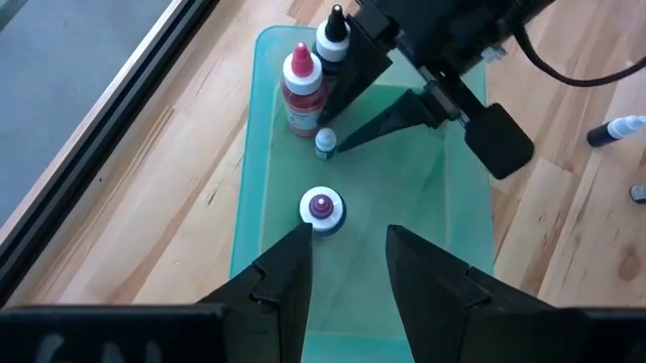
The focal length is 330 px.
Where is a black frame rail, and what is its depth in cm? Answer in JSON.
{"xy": [30, 236], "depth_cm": 27.4}
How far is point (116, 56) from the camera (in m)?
1.075
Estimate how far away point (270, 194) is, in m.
0.304
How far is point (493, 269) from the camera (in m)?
0.294
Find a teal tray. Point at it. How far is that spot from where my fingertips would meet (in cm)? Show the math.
Where the fingertips would meet: pixel (355, 241), depth ≈ 11.0 cm
Teal tray: pixel (409, 180), depth ≈ 31.0 cm
Ahead = object depth - fingertip depth = 31.0 - 11.0 = 20.0 cm
Right of the fingertips ≈ 6.9 cm
Down from the fingertips ≈ -2.2 cm
Distance = sqrt(ahead^2 + right^2 + down^2) = sqrt(20.0^2 + 6.9^2 + (-2.2)^2) = 21.3 cm
